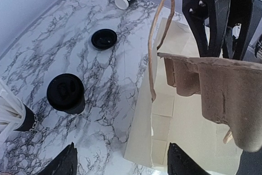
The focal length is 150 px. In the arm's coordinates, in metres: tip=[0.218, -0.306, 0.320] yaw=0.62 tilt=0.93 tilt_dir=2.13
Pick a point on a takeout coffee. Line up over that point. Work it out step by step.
Takeout coffee: at (65, 93)
Spot straight below the gripper: (112, 150)
Offset right in the picture ≈ -0.104 m
Offset up in the picture ≈ 0.115 m
Picture right, in the arm's axes = (cos(yaw), sin(yaw)) = (cos(0.62), sin(0.62)) = (0.814, 0.581)
Picture up, in the arm's axes = (-sin(yaw), cos(yaw)) = (-0.581, 0.814)
Move = offset right * picture right + offset up * picture up = -0.104 * (0.814, 0.581) + 0.115 * (-0.581, 0.814) = (-0.151, 0.033) m
Target = tip + move = (0.218, -0.306) + (-0.151, 0.033) = (0.067, -0.273) m
Distance to move = sqrt((-0.151)^2 + 0.033^2) = 0.155 m
Already lined up (within 0.02 m)? 0.155 >= 0.02, so no
